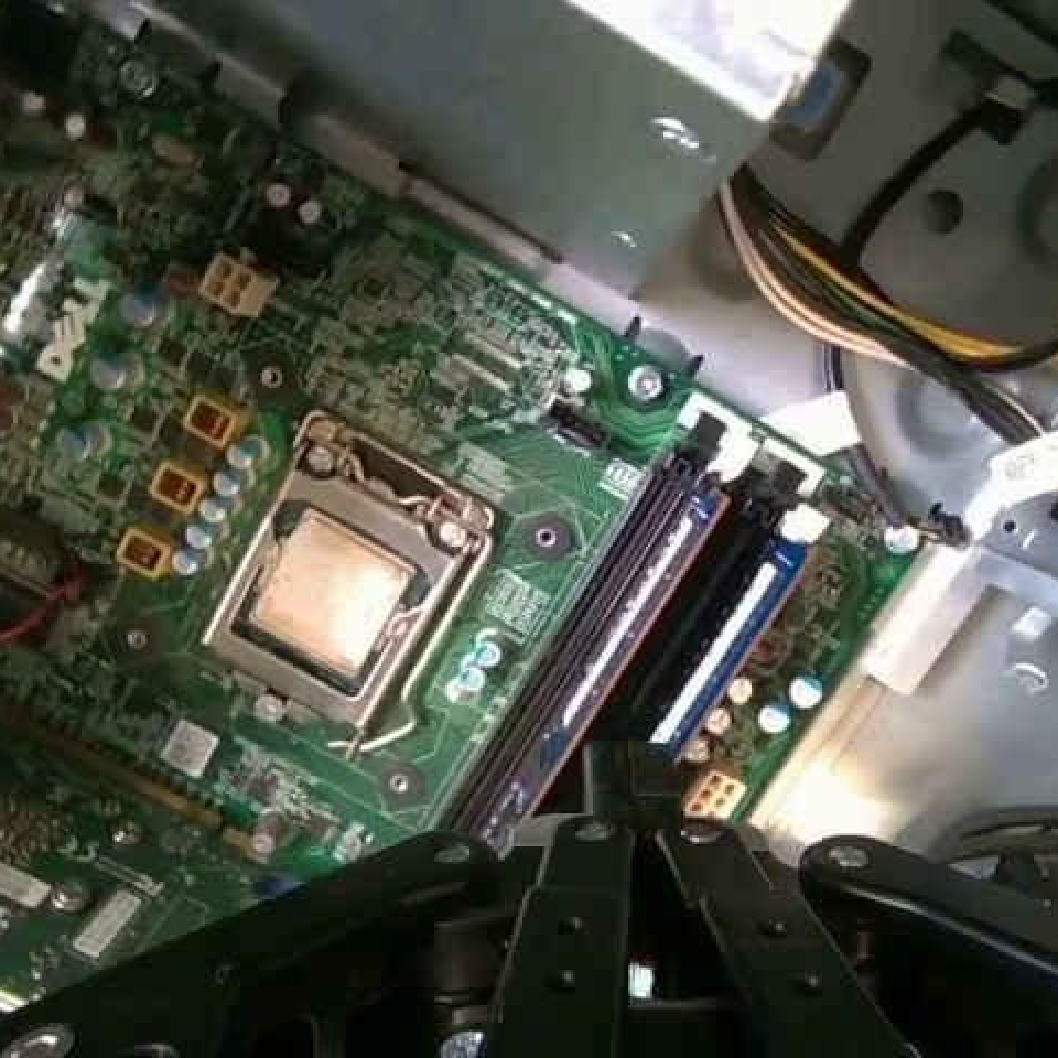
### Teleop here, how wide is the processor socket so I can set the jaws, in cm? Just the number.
5.1

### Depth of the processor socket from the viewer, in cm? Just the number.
21.0

